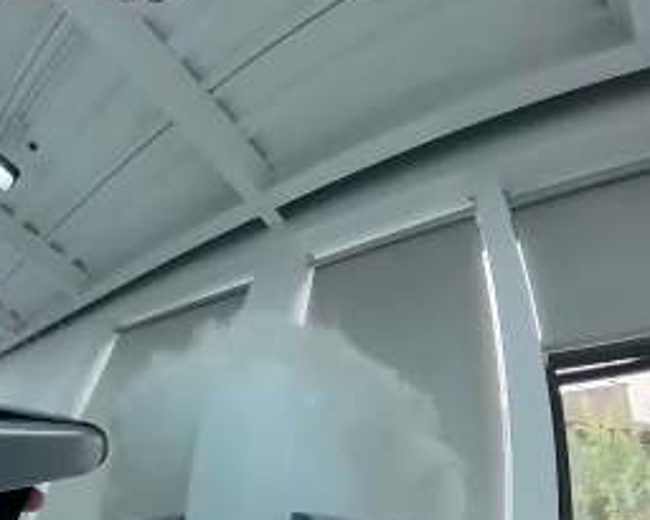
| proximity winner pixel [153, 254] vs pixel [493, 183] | pixel [493, 183] |
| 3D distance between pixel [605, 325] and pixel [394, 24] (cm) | 122 |
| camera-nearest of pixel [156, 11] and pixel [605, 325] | pixel [605, 325] |
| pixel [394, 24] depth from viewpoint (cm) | 136 |
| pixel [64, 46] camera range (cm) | 142 |
